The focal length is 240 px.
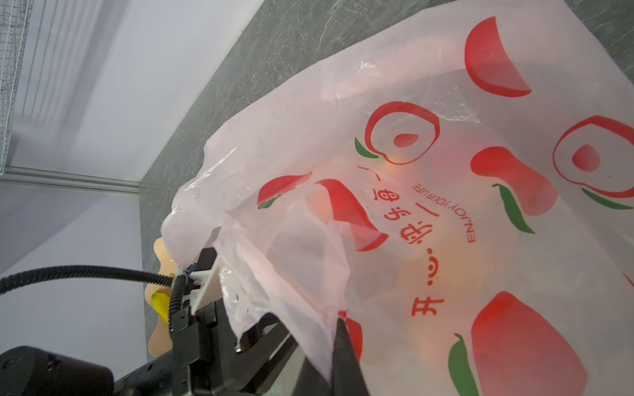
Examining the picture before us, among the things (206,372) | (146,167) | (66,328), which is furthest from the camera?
(146,167)

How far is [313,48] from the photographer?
0.357 meters

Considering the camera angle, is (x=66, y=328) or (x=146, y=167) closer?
(x=66, y=328)

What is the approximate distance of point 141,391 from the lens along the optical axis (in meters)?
0.194

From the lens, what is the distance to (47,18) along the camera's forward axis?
1.409 ft

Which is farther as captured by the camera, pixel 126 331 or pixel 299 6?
pixel 126 331

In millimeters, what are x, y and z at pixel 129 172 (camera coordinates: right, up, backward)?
(-586, 77, -789)

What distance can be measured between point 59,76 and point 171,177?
0.265 metres

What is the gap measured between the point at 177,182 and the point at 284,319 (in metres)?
0.639

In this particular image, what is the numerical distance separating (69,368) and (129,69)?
559 mm

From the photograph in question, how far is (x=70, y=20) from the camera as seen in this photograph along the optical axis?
44.1 cm

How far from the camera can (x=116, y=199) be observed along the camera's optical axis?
0.808 meters

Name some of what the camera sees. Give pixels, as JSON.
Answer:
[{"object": "plastic bag", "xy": [465, 174]}]

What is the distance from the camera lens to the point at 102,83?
54.1cm

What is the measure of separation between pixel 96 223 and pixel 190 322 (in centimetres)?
78.1

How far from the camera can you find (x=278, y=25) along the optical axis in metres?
0.415

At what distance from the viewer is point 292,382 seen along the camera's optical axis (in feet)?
1.067

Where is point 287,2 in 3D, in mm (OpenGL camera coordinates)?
(-49, 308, -405)
